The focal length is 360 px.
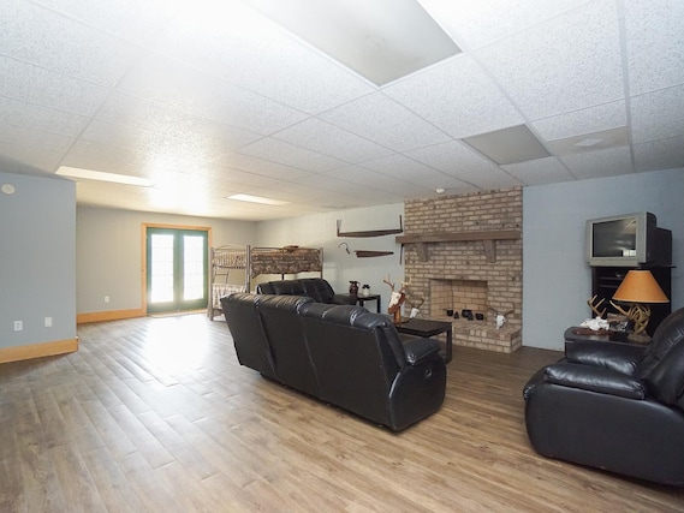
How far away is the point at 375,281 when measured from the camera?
23.4ft

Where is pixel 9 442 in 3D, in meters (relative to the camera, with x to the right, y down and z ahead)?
(-2.34, 1.31, 2.48)

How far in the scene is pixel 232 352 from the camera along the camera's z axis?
4.87m

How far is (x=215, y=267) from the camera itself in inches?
305

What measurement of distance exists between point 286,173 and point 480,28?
9.91ft

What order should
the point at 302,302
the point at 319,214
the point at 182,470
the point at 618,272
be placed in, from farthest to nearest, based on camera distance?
the point at 319,214 > the point at 618,272 > the point at 302,302 > the point at 182,470

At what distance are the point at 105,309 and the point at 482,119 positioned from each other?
795 cm

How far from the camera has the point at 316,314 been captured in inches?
110

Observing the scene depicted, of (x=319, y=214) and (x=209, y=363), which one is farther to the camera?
(x=319, y=214)

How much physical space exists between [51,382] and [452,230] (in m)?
5.61

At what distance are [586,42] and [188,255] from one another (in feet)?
28.3

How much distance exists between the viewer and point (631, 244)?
372 centimetres

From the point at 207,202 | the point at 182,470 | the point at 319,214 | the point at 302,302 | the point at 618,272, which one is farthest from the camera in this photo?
the point at 319,214

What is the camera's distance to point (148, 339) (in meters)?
5.66

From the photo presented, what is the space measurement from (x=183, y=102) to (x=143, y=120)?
0.53m

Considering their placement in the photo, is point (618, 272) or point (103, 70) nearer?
point (103, 70)

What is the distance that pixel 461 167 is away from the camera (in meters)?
4.12

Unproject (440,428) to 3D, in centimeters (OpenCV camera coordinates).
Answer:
(75, 131, 276)

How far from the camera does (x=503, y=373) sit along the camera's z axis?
4049mm

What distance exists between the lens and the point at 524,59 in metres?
1.91

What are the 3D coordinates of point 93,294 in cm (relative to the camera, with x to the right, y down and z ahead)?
(-513, 79, 732)

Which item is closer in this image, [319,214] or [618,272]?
[618,272]

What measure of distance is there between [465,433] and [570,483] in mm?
715
